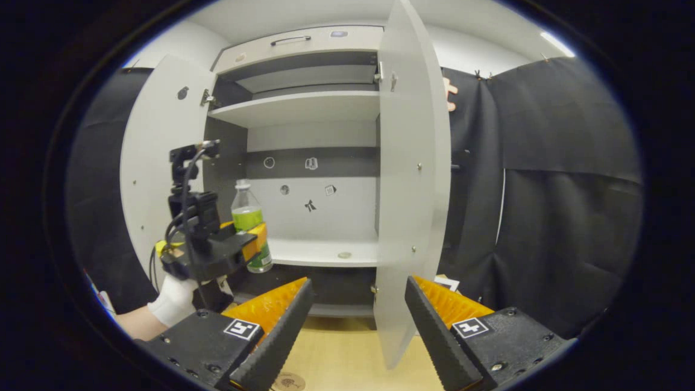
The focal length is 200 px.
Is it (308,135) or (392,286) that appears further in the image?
(308,135)

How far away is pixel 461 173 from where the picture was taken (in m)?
0.859

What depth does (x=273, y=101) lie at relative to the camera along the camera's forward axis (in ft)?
1.330

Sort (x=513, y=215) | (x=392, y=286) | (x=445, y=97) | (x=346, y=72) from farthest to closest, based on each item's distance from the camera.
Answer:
(x=513, y=215), (x=346, y=72), (x=392, y=286), (x=445, y=97)

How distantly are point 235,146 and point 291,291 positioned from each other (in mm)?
621

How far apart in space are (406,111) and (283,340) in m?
0.274

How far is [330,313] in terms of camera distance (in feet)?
1.714

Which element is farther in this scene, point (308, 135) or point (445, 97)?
point (308, 135)

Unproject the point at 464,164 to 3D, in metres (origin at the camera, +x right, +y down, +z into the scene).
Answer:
(0.599, -0.189, 0.850)

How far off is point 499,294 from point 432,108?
4.097 ft

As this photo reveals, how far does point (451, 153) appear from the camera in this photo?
0.858 meters

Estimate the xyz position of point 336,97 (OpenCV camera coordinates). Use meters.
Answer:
(-0.028, -0.271, 0.410)

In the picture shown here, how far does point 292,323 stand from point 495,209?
1.119 meters

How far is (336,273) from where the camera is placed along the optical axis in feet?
2.148

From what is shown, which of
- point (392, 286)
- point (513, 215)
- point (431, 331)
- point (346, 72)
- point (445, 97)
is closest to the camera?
point (431, 331)

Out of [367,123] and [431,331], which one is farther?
[367,123]

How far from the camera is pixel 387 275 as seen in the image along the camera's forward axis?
321 mm

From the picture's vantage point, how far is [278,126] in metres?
0.613

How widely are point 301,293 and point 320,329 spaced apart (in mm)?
572

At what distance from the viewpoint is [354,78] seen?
547 mm

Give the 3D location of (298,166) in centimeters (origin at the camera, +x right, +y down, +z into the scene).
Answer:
(-16.5, -11.2, 63.1)

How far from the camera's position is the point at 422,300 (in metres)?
0.098

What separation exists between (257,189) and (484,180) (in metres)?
1.071
